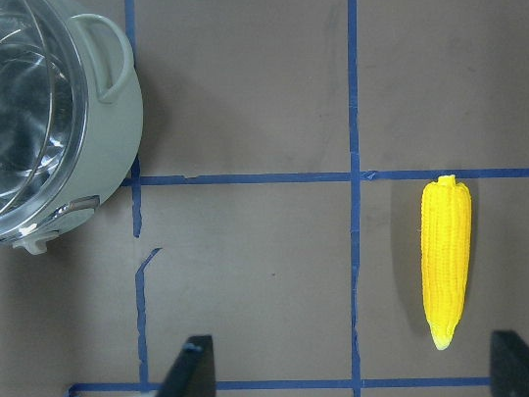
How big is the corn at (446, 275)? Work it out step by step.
Physical size ≈ 18.4 cm
Edges: (446, 175), (446, 347)
Size in pixels = 347 - 175 = 172 px
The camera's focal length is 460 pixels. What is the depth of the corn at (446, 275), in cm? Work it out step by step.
Depth = focal length * physical size / size in pixels = 460 * 18.4 / 172 = 49.2 cm
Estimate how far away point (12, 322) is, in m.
0.516
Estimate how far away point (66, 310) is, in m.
0.514
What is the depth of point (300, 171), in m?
0.501
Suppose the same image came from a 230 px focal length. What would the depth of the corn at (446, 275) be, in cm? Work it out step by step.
Depth = focal length * physical size / size in pixels = 230 * 18.4 / 172 = 24.6 cm
